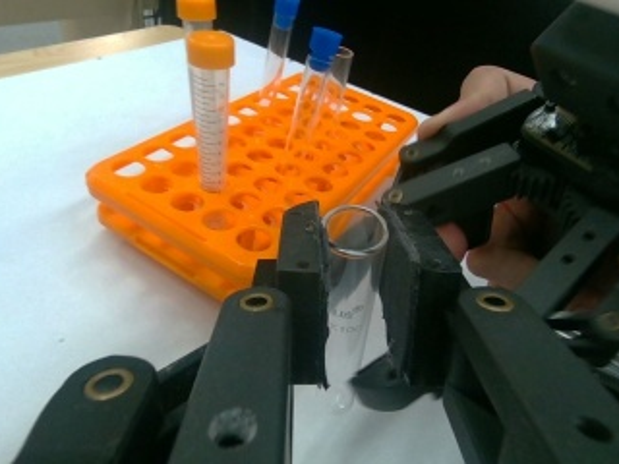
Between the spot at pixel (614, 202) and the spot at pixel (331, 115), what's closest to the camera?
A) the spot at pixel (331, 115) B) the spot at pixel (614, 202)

B

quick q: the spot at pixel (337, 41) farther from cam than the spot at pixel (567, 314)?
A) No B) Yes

B

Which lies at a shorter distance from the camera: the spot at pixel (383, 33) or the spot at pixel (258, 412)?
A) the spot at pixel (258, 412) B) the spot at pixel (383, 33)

A

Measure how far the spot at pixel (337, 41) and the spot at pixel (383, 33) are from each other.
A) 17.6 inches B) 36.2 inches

B

